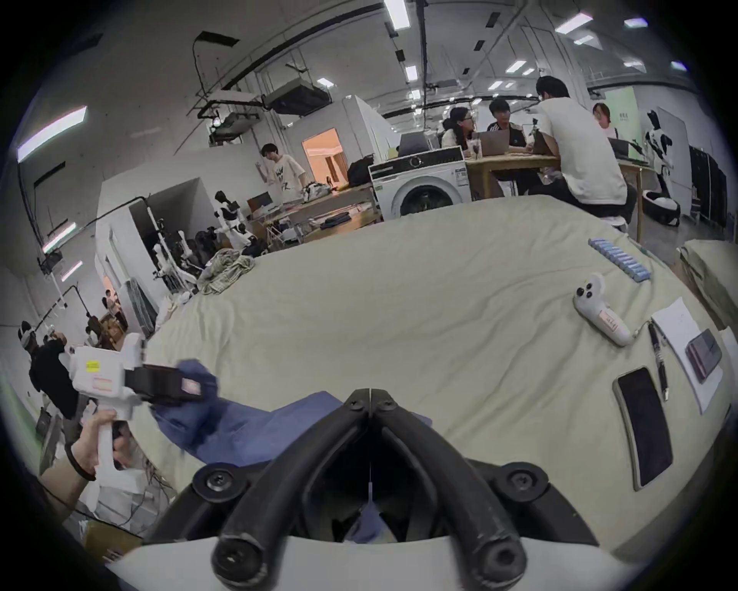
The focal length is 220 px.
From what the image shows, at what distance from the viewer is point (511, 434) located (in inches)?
6.41

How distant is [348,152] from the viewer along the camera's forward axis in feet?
17.435

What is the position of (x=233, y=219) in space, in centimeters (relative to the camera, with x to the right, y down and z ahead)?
(-247.0, -139.2, 333.0)

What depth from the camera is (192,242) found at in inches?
157.55

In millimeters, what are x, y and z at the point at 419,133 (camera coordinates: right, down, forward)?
(327, -1049, 1137)

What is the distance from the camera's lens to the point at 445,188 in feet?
3.879

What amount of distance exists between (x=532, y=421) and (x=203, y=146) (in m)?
7.150

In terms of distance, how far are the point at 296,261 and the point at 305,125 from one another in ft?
21.493

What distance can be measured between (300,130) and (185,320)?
6.751 m

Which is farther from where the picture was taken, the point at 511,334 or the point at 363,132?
the point at 363,132

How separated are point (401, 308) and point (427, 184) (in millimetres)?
1099

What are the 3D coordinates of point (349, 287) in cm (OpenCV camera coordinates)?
(-4.6, -1.9, 52.5)

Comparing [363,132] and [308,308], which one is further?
[363,132]

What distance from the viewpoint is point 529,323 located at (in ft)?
0.873

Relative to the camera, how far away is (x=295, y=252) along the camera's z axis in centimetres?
103.0

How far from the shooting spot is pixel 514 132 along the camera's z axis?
130.5cm

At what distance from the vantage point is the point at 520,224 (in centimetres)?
54.2

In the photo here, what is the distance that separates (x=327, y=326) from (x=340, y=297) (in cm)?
9.7

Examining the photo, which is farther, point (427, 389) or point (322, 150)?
point (322, 150)

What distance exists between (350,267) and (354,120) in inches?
246.78

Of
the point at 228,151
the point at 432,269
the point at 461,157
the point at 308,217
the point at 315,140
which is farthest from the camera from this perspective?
the point at 315,140

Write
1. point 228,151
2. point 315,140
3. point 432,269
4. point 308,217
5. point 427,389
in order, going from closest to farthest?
point 427,389 → point 432,269 → point 308,217 → point 228,151 → point 315,140

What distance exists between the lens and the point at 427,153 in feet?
3.548
